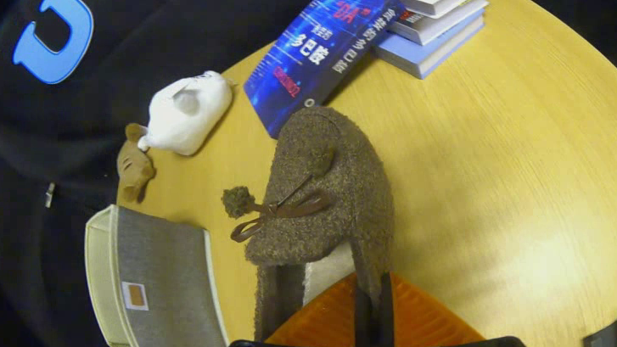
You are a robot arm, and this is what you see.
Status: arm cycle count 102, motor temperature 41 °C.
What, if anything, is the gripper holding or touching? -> The gripper appears to be touching or holding a brown fuzzy item with a bow and pom-poms.
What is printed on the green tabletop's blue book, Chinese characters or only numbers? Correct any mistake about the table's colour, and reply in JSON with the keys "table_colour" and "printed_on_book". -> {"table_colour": "yellow wood tone, not green", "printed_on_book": "Chinese characters"}
Tell me the distance from the viewpoint to the brown fuzzy shoe at (327, 193). Answer in a sentence. -> The brown fuzzy shoe at (327, 193) is at a depth of 141 millimetres.
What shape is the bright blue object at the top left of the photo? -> It is shaped like a letter U.
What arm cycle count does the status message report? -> The status message reports an arm cycle count of 102.
